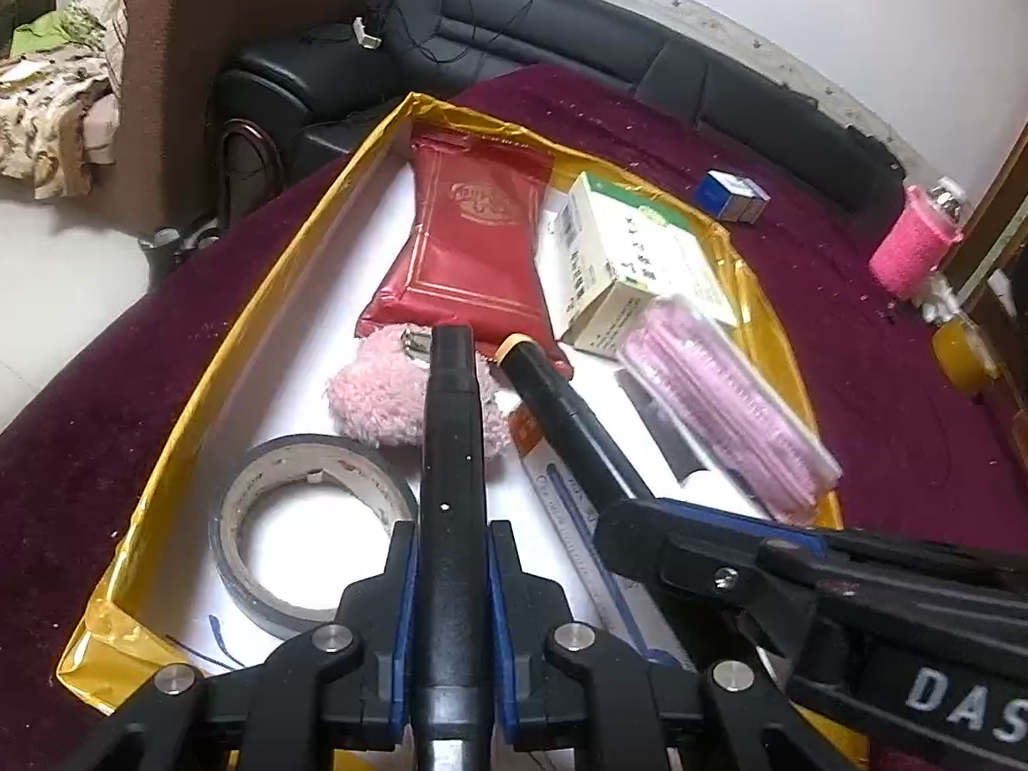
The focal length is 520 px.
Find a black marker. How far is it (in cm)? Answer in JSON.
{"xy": [451, 476], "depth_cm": 11.8}
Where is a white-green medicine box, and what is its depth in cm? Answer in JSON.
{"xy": [632, 266], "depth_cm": 21.3}
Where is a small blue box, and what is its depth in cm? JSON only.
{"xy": [733, 194], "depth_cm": 39.4}
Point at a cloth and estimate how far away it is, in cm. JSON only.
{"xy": [876, 375], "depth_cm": 34.1}
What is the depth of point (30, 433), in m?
0.139
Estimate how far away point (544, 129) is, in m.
0.426
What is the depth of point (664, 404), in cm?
15.8
